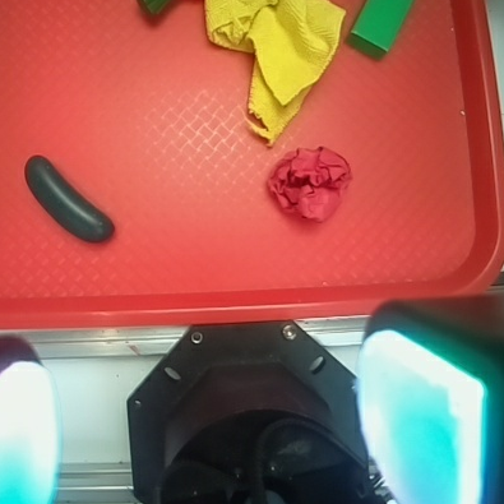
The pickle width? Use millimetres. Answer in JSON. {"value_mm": 22}
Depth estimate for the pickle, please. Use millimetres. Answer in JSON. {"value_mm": 262}
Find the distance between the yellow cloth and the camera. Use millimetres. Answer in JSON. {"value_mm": 275}
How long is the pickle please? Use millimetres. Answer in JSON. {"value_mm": 68}
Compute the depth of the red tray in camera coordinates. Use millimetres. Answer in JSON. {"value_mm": 283}
